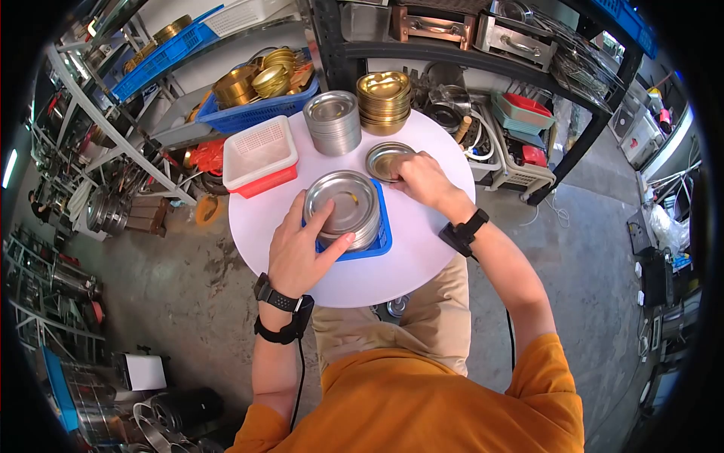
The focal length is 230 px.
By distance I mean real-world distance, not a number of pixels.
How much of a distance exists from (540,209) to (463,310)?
113.1cm

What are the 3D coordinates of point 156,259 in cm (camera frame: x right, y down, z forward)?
(-159.0, 26.2, 131.4)

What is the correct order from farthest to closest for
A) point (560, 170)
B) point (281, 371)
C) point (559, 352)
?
point (560, 170) → point (281, 371) → point (559, 352)

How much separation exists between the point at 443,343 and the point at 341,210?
384 millimetres

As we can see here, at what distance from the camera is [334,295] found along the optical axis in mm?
410

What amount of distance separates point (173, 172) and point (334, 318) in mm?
1568

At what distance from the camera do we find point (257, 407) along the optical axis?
257 mm

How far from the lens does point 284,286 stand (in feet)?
0.939

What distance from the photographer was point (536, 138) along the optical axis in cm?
83.8

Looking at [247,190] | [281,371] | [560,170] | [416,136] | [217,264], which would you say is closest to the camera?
[281,371]

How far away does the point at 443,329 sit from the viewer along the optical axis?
0.474 metres

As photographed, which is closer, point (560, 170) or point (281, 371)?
point (281, 371)

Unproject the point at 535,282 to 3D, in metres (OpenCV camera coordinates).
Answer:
(0.271, 0.084, 0.265)

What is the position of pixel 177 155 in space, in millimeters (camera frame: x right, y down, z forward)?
(-1255, -500, 1204)

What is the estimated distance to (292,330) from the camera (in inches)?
12.49

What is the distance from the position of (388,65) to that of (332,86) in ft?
2.015

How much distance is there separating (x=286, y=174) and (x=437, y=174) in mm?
309

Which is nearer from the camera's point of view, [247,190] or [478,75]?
[247,190]

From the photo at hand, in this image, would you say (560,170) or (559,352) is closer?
(559,352)

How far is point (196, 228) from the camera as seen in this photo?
1368 mm

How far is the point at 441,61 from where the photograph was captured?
31.61 inches

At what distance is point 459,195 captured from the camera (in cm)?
34.6

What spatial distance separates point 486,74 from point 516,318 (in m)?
1.213
